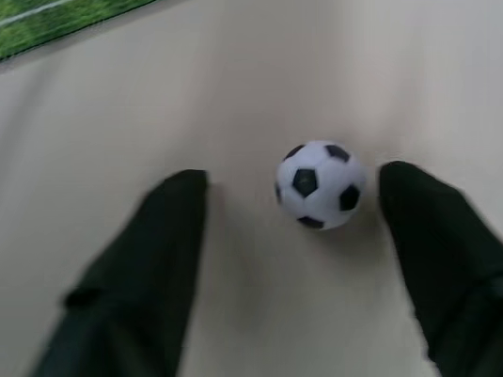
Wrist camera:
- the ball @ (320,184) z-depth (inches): 3.7
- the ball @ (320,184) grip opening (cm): 2.3
